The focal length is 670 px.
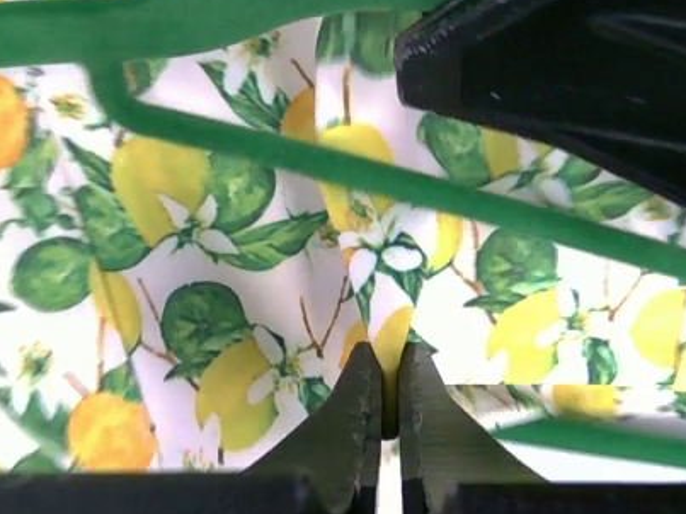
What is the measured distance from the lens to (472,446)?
0.086 m

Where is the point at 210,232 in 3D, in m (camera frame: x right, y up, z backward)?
(-0.031, 0.006, -0.161)

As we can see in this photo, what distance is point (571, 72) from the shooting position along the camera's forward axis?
0.107 meters

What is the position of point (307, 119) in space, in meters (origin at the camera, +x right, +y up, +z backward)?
(-0.008, 0.030, -0.148)

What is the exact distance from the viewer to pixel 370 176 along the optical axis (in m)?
0.146

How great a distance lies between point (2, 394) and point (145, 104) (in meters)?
0.079

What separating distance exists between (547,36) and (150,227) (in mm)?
101

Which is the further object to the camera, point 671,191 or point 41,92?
point 41,92

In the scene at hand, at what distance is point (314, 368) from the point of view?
16.1 cm

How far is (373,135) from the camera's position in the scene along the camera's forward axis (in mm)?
144

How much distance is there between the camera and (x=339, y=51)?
0.461 feet

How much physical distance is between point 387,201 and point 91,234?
2.84 inches

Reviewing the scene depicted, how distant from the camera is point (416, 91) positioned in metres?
0.113

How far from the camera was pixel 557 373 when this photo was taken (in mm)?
152

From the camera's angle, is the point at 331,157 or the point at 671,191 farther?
the point at 331,157

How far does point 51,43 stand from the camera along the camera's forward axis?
0.157m

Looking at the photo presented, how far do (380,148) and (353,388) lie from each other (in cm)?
5.6

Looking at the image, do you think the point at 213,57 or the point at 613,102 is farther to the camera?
the point at 213,57

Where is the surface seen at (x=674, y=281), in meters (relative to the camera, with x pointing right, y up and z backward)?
(0.077, -0.006, -0.148)

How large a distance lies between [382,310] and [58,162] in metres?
0.084

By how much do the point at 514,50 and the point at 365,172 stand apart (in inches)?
1.88
